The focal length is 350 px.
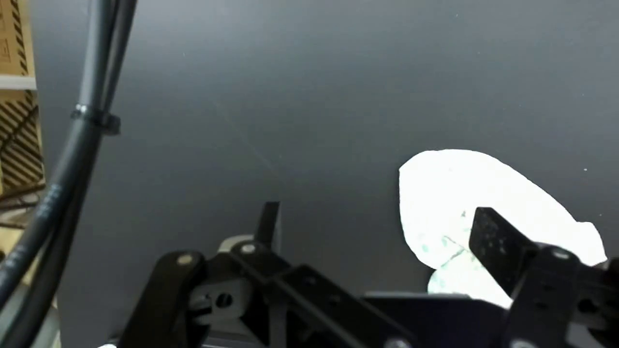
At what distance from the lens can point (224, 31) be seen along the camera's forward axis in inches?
16.60

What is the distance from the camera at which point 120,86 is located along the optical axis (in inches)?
17.69

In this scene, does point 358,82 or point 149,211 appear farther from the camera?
point 149,211

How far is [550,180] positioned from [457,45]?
19.1cm

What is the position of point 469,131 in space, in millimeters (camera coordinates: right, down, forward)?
(184, -51, 413)

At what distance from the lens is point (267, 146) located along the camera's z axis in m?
0.45

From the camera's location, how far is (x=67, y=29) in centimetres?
43.9

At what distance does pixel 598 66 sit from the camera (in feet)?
1.25

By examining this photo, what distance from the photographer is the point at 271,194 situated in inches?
18.18

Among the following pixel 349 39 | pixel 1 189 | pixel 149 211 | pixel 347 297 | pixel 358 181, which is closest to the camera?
pixel 347 297

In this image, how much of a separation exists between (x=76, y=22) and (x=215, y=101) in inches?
7.62

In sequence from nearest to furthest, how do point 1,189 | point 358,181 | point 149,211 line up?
point 358,181 → point 149,211 → point 1,189

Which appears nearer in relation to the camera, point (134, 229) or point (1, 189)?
point (134, 229)

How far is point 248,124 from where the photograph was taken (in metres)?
0.44

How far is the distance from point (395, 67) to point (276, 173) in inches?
7.55

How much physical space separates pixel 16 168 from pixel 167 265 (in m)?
1.39

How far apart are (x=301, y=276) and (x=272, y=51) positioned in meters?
0.37

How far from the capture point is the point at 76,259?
0.52 m

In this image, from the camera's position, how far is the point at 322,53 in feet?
1.36

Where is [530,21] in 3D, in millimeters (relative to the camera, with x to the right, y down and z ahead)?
(234, -166, 380)

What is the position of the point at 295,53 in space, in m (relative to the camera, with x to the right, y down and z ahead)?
(-0.019, -0.144, 0.417)

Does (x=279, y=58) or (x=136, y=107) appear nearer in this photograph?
(x=279, y=58)

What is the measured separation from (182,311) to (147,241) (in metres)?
0.46
